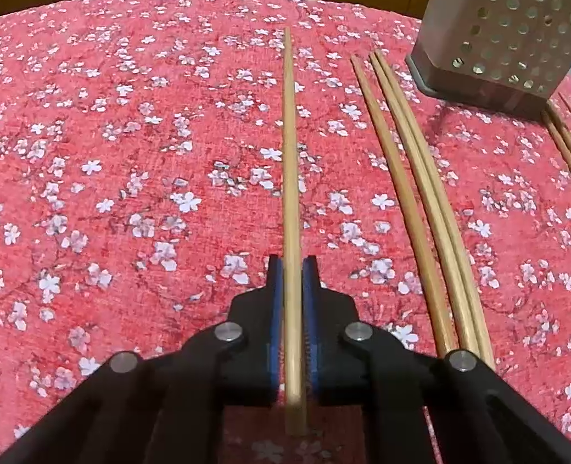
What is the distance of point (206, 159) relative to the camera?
0.519 ft

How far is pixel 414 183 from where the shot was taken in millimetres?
166

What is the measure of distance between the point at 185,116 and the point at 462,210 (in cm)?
15.7

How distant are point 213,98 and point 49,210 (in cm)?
11.2

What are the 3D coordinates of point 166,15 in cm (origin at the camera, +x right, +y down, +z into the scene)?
(-10.6, -18.3, 23.5)

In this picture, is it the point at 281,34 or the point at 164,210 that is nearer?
the point at 164,210

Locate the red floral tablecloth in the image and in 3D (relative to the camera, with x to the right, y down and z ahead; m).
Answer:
(73,183), at (-0.104, -0.020, 0.141)

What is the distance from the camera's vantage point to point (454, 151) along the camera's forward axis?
0.599ft

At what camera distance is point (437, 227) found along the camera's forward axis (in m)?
0.148

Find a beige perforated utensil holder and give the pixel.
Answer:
(510, 24)

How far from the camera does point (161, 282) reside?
124mm

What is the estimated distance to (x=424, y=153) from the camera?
170mm

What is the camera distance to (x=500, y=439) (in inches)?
1.88

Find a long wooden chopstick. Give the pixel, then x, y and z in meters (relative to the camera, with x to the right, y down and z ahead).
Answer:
(290,156), at (0.002, -0.035, 0.156)

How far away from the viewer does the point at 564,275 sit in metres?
0.143

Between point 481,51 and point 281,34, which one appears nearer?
point 481,51

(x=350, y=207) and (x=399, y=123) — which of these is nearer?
(x=350, y=207)

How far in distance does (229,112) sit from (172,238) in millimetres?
82

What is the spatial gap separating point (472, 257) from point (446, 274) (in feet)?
0.070

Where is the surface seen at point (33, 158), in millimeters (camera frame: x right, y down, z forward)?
(-140, -35, 145)
